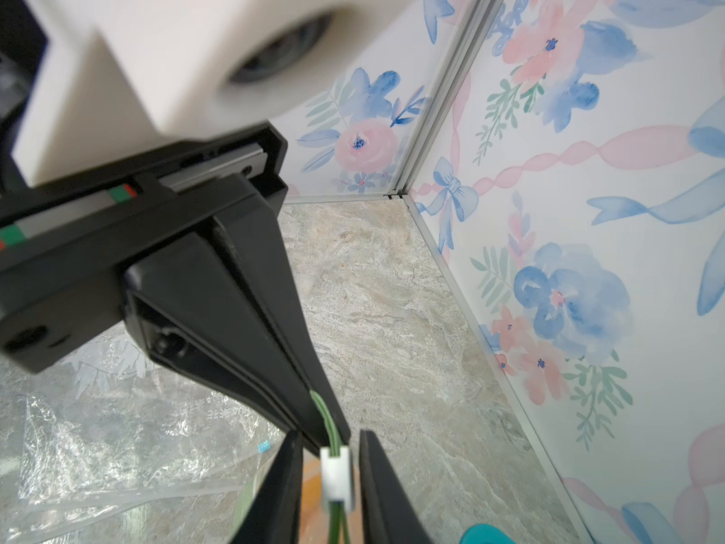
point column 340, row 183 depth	70.6 cm.
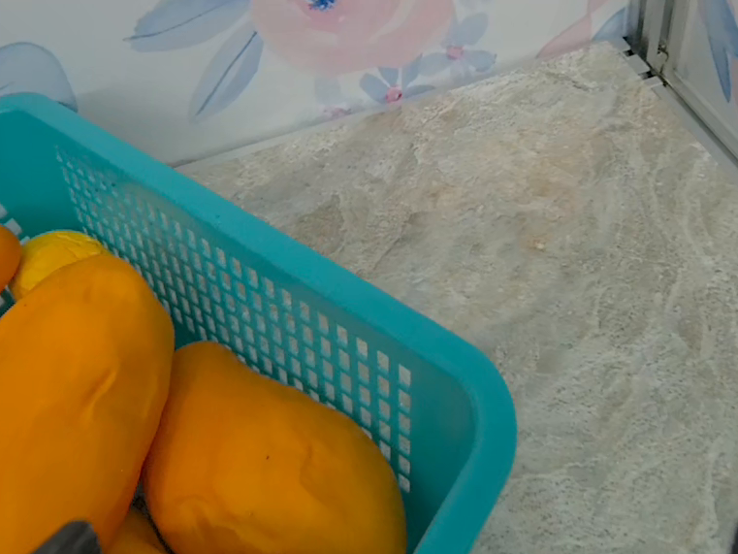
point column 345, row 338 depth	28.1 cm.
